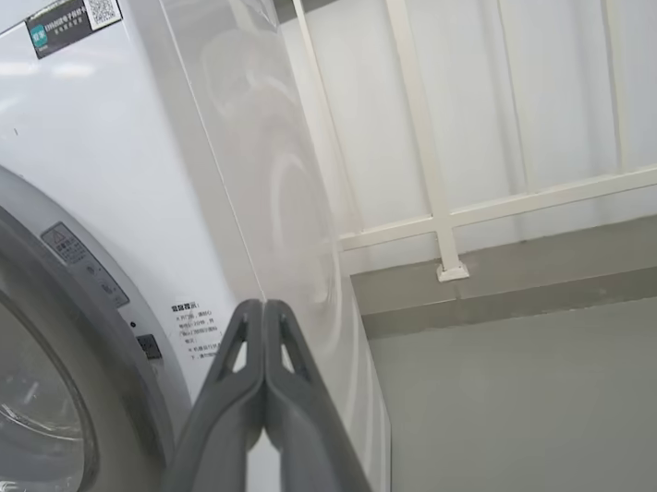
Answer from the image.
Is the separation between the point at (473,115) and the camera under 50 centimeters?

No

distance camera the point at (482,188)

About 115 centimeters from the camera.

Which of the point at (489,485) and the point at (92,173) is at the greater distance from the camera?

The point at (489,485) sits farther back.

